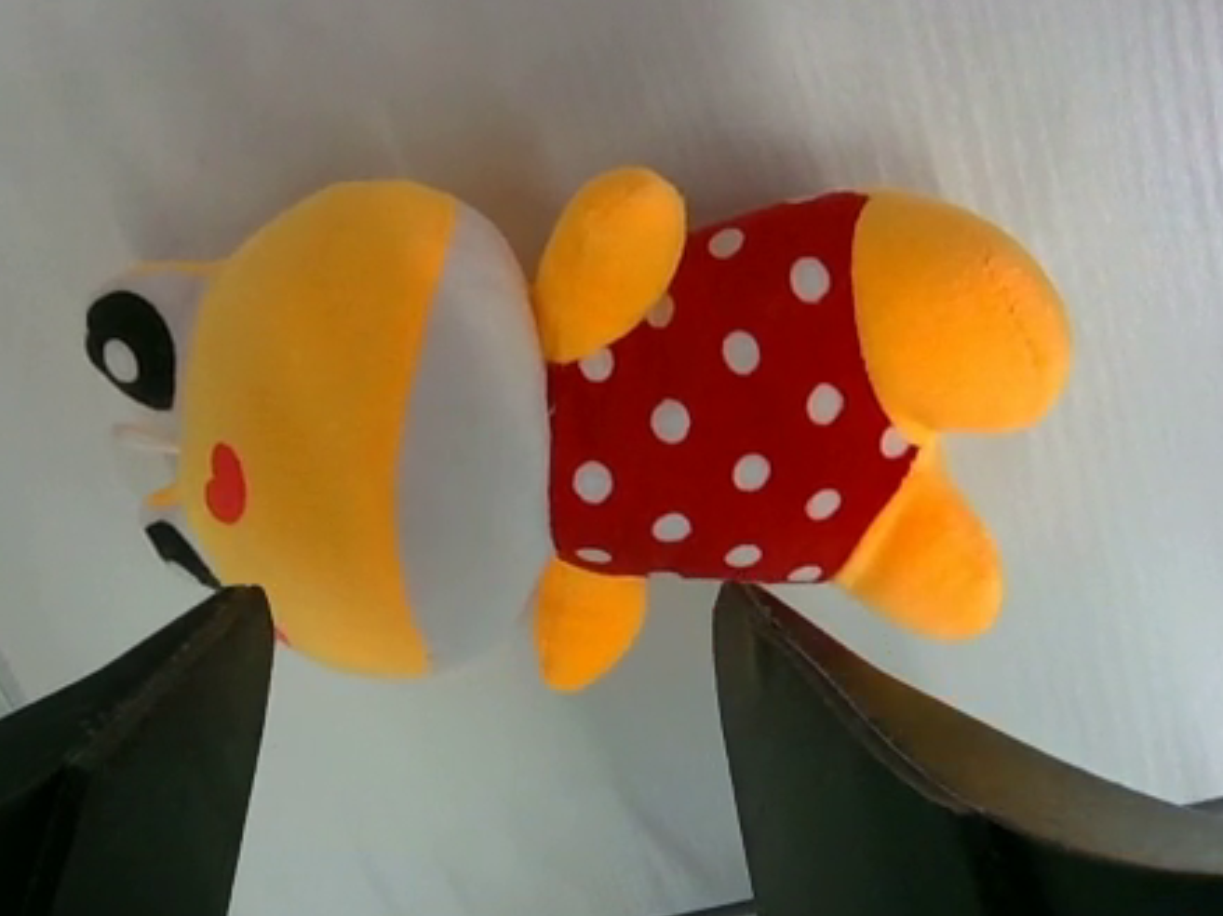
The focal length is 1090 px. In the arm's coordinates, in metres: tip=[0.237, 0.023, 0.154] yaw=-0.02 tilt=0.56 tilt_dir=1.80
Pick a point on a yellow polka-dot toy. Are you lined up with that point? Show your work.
Yellow polka-dot toy: at (663, 403)
Spot straight below the gripper: (545, 461)
Gap right in the picture ≈ 0.022 m
Gap up in the picture ≈ 0.009 m
Picture right, in the arm's axes = (cos(yaw), sin(yaw)) = (cos(-0.02), sin(-0.02)) = (1.000, -0.020)
Picture up, in the arm's axes = (-sin(yaw), cos(yaw)) = (0.020, 1.000)
Move = gap right × picture right + gap up × picture up = 0.022 × (1.000, -0.020) + 0.009 × (0.020, 1.000) = (0.022, 0.009) m
Target = tip + move = (0.237, 0.023) + (0.022, 0.009) = (0.259, 0.032) m
Distance to move = √(0.022² + 0.009²) = 0.024 m
Lined up (within 0.02 m)? 0.024 ≥ 0.02, so no
